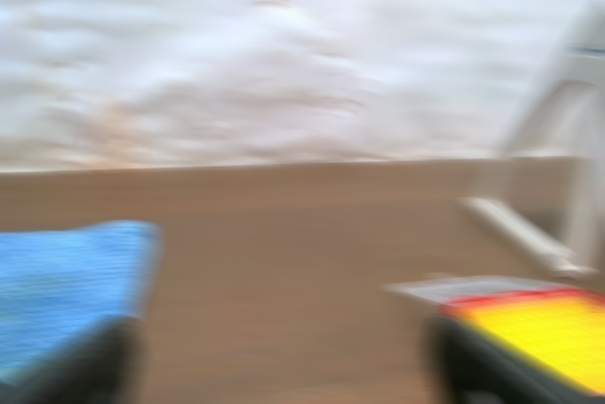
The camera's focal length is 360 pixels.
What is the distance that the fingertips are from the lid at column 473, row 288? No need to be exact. around 35 cm
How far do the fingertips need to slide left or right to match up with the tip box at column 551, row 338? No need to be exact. 19 cm right
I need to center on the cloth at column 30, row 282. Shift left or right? left
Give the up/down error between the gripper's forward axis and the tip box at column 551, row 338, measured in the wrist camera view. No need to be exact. 12 cm down
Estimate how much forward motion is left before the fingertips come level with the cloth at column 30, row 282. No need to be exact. around 19 cm
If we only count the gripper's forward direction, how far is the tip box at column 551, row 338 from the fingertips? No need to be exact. around 12 cm
